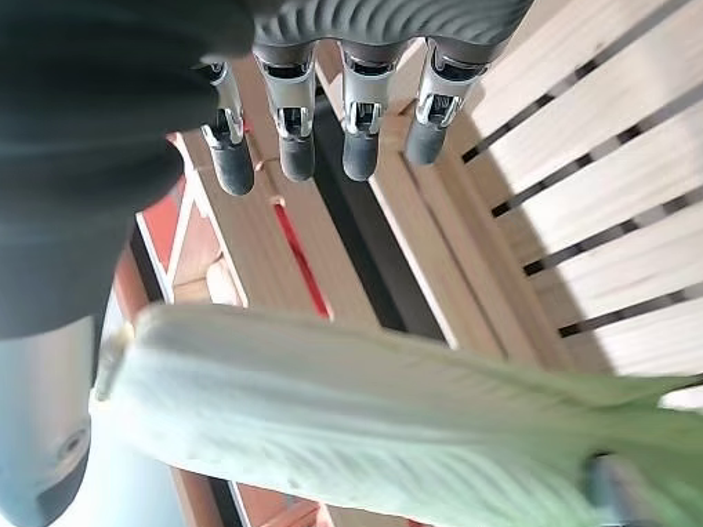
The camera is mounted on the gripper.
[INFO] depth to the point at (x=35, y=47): 5 cm
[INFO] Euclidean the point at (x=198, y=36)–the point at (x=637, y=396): 17 cm
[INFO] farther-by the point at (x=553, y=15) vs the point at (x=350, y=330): 30 cm
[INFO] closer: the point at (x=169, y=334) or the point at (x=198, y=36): the point at (x=198, y=36)
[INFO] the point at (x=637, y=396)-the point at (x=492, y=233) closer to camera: the point at (x=637, y=396)
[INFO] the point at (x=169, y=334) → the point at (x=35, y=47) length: 5 cm
